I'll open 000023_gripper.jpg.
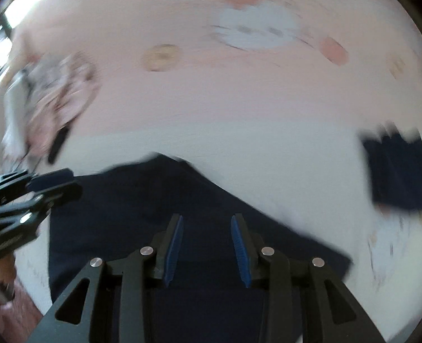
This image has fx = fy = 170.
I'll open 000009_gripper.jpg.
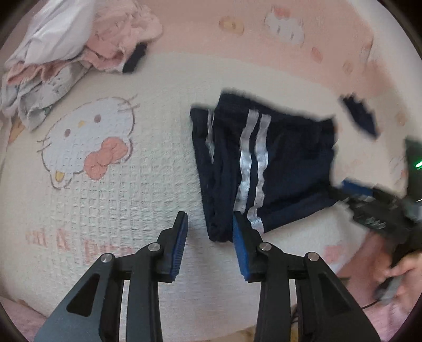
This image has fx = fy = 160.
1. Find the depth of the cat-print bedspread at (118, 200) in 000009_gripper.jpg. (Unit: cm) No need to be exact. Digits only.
12
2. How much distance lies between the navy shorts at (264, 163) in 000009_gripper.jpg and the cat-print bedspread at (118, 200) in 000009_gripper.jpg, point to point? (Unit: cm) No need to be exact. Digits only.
13
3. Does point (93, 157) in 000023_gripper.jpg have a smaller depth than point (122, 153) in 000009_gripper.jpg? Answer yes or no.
No
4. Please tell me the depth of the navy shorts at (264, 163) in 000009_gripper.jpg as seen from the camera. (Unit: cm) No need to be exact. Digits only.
13
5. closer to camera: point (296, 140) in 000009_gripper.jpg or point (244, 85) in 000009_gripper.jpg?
point (296, 140) in 000009_gripper.jpg
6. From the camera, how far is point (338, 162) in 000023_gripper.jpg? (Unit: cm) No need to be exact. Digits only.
22
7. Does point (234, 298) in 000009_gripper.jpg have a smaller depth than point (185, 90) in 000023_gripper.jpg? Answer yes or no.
Yes
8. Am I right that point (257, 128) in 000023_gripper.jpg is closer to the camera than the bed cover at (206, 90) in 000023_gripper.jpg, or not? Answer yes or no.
Yes
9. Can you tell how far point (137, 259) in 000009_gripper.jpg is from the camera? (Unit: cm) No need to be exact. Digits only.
6
